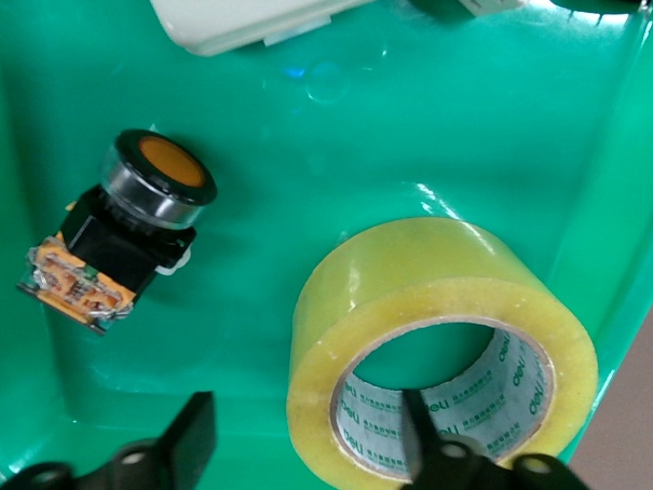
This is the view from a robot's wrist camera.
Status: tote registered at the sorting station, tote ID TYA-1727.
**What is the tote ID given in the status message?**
The tote ID is TYA-1727.

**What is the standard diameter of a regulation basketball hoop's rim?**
A regulation basketball rim has an inside diameter of about 18 inches, or roughly 46 centimetres.

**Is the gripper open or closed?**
It is open.

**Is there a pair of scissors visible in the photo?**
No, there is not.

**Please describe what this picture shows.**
The picture shows a green tray holding a roll of yellowish transparent tape, an orange push-button switch and partly visible pale objects at the top, with black gripper fingers at the bottom edge.

**For this photo, is the pushbutton switch near (121, 232) or the tape near (446, 358) closer to the camera?**
the pushbutton switch

